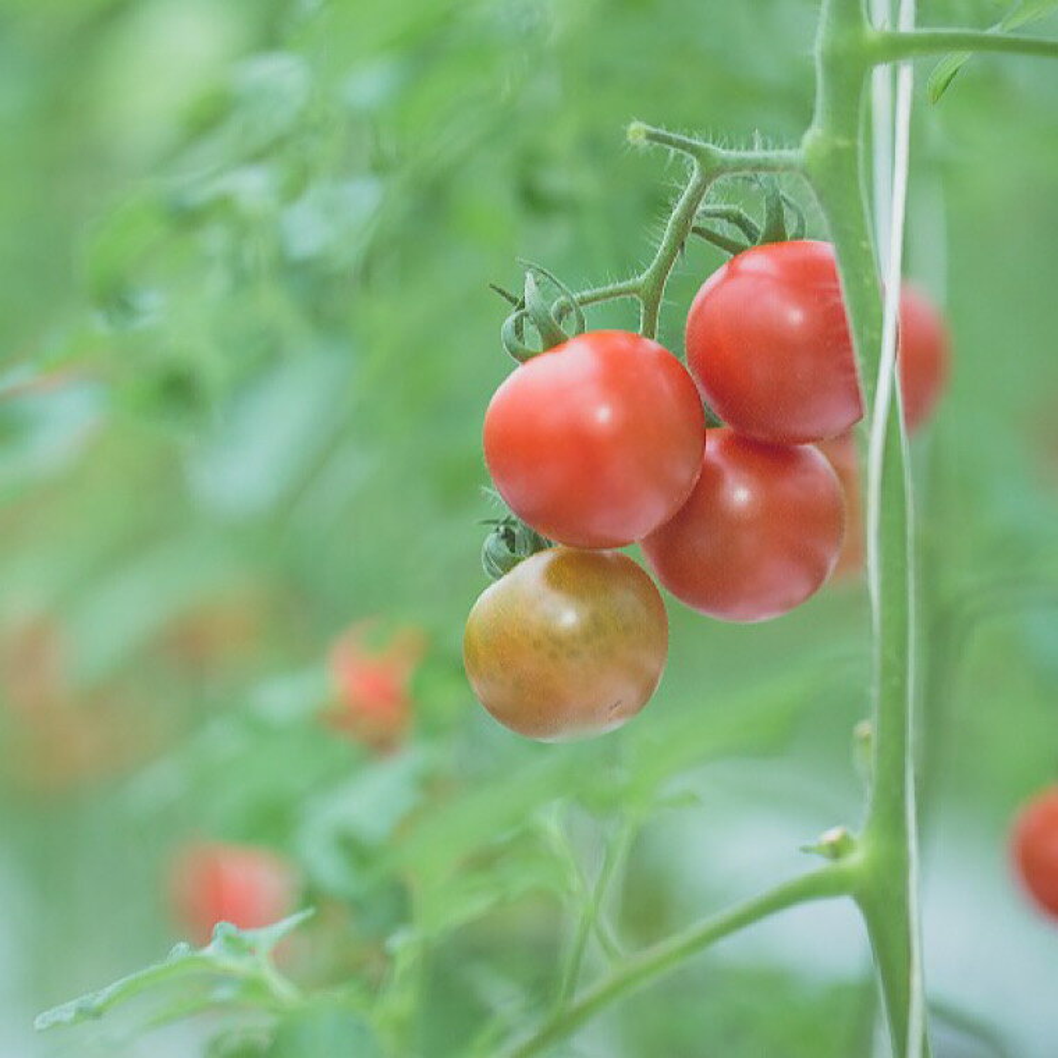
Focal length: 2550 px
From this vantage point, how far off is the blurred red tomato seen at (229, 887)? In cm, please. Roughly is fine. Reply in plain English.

The blurred red tomato seen at (229, 887) appears at a camera distance of 64 centimeters.

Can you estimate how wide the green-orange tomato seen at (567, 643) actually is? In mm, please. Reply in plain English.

The green-orange tomato seen at (567, 643) is roughly 26 millimeters across.

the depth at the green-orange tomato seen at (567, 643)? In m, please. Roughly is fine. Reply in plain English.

From the lens, the green-orange tomato seen at (567, 643) is about 0.32 meters away.

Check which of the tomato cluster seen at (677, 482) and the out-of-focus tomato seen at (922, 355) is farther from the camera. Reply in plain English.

Of the two, the tomato cluster seen at (677, 482) and the out-of-focus tomato seen at (922, 355), the farther is the out-of-focus tomato.

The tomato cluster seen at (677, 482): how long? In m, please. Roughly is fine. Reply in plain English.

The length of the tomato cluster seen at (677, 482) is about 0.07 meters.

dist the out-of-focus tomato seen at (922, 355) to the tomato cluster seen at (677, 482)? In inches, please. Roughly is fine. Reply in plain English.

Measured in 3D, the distance from the out-of-focus tomato seen at (922, 355) to the tomato cluster seen at (677, 482) is 4 inches.

